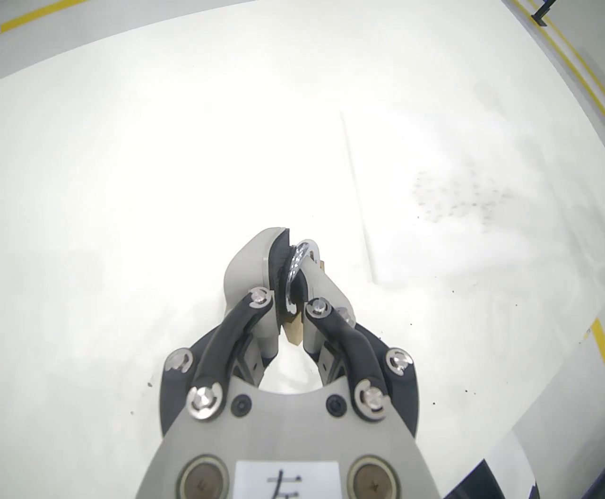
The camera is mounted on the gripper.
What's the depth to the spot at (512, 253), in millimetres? 257 mm
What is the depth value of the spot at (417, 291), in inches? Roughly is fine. 9 in
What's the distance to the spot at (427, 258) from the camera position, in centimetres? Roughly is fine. 24 cm
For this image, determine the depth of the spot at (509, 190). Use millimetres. 272 mm
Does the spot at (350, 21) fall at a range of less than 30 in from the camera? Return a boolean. true
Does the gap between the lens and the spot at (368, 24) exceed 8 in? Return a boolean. true
